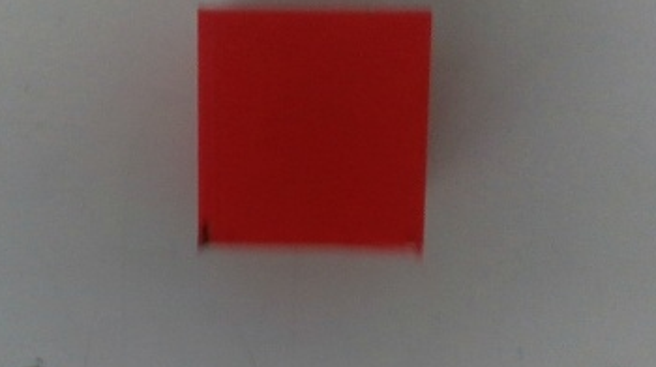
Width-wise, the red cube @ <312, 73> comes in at 0.05 m.
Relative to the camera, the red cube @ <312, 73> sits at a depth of 0.18 m.
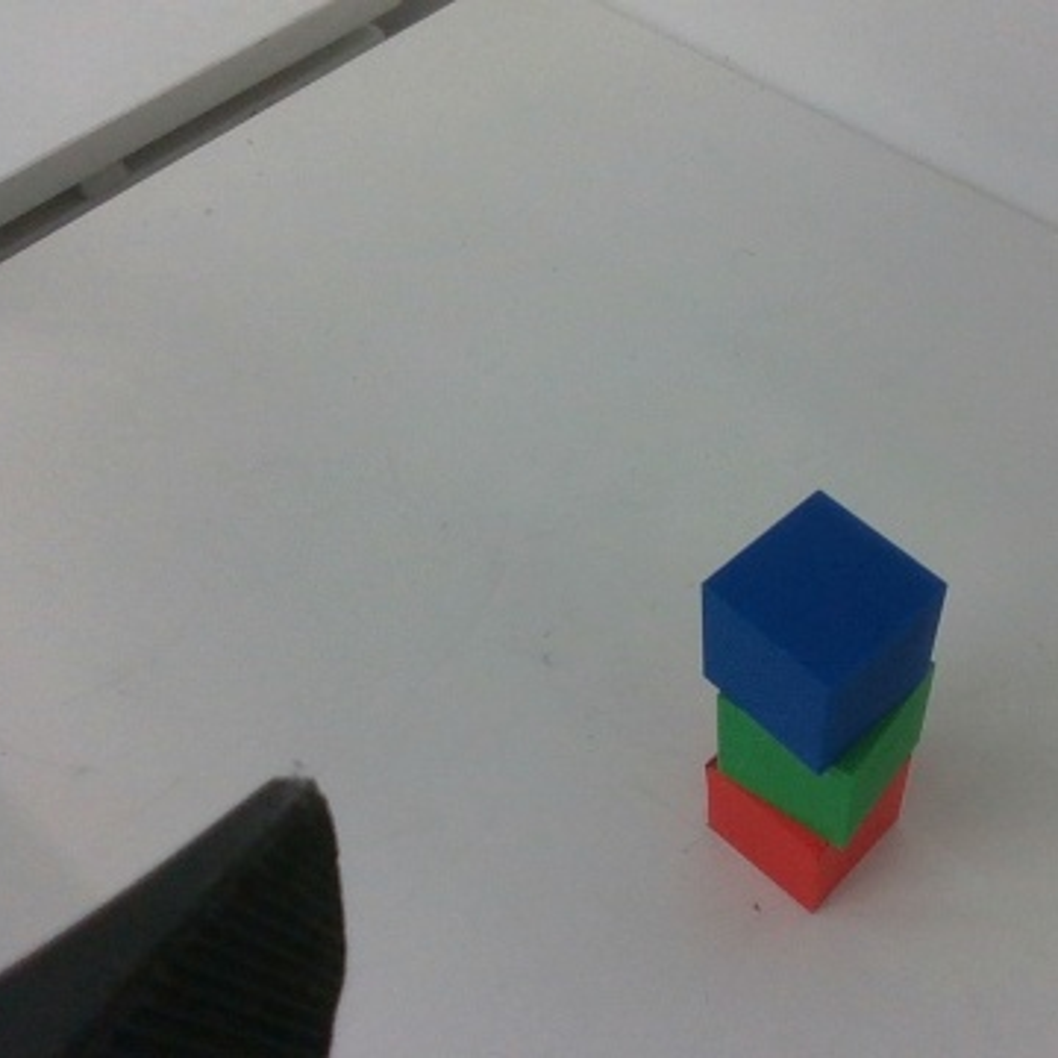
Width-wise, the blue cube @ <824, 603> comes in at 0.07 m.
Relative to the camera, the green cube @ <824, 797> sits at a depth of 0.41 m.
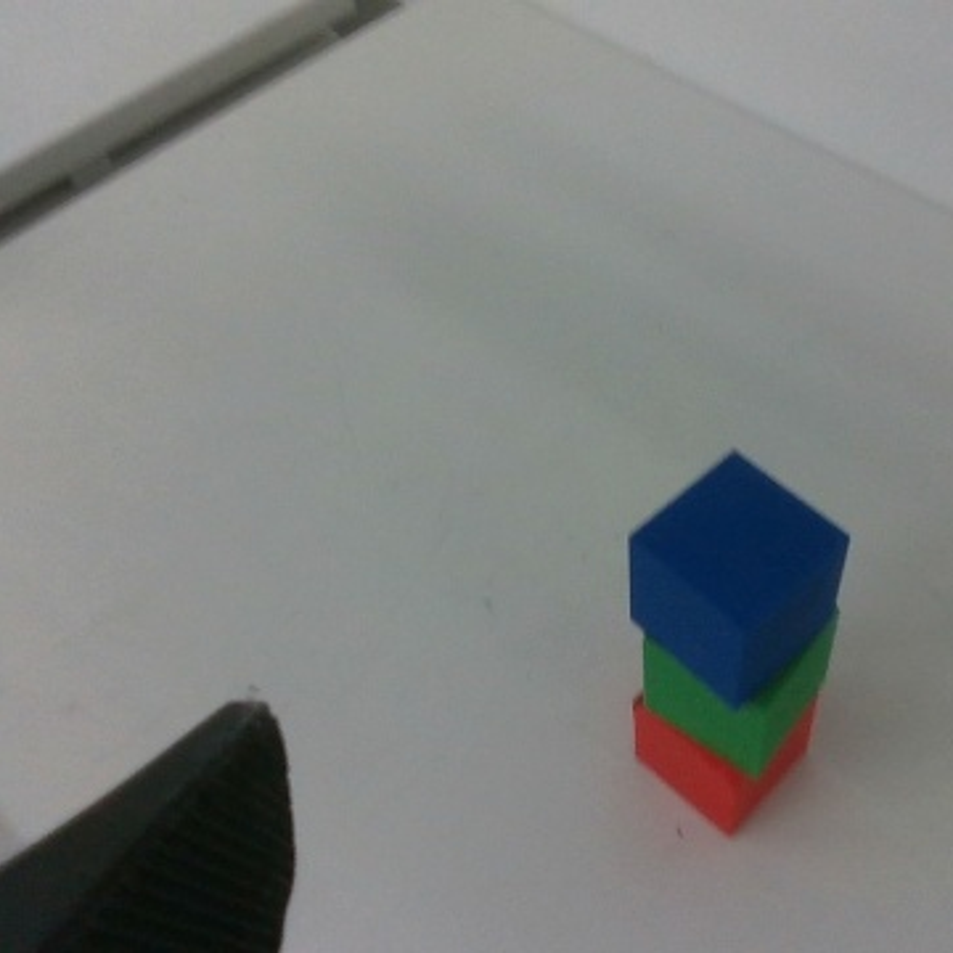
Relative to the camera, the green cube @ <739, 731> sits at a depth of 0.41 m.
